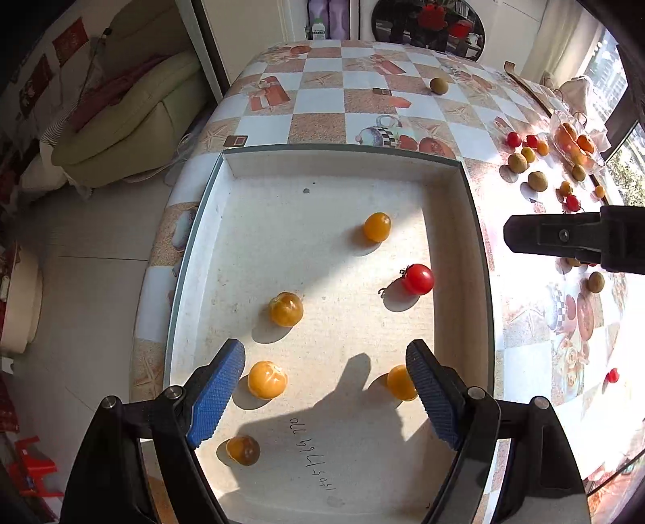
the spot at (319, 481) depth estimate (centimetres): 13
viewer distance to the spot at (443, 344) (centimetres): 16
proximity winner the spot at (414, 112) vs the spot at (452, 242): spot at (452, 242)
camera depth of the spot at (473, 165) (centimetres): 21
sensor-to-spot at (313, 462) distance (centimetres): 14
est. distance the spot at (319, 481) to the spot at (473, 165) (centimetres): 32
